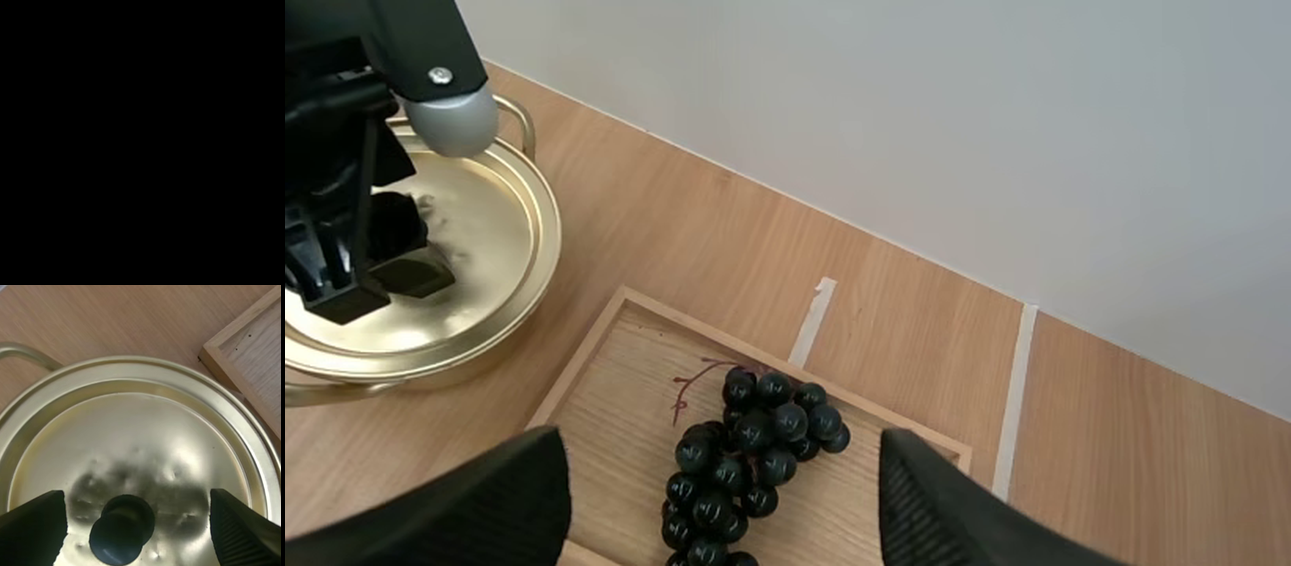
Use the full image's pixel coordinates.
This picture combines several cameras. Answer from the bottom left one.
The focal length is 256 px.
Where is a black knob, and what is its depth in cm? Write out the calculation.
Location: (122, 529)
Edges: (101, 560), (142, 499)
Apparent size = √((142 - 101)² + (560 - 499)²) = 73 px
True size ≈ 3.3 cm
Depth = focal length · true size / apparent size = 256 · 3.3 / 73 = 11.6 cm
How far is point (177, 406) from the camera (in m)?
0.139
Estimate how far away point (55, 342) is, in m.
0.209
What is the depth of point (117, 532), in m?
0.106
